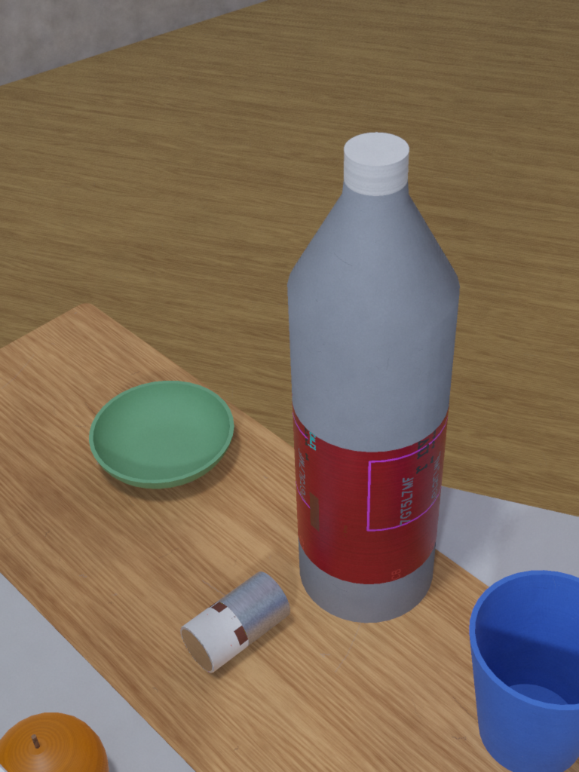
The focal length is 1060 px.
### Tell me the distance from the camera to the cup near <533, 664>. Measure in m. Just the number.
0.62

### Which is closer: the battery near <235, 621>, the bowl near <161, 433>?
battery

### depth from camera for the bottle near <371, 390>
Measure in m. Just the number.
0.53

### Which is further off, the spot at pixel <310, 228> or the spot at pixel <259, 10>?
spot at pixel <259, 10>

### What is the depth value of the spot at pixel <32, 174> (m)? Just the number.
2.50

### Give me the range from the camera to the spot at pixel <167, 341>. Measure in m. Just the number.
2.04

